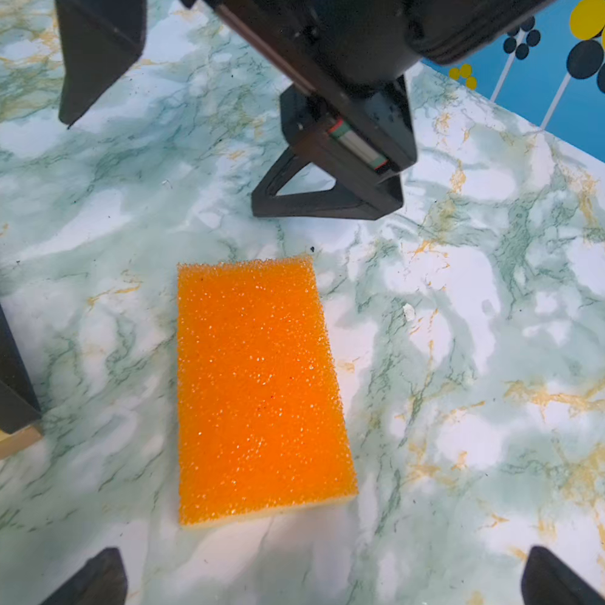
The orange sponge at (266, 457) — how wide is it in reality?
6.8 cm
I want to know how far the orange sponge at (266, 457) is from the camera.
16.3 cm
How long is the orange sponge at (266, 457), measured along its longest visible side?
11.2 cm
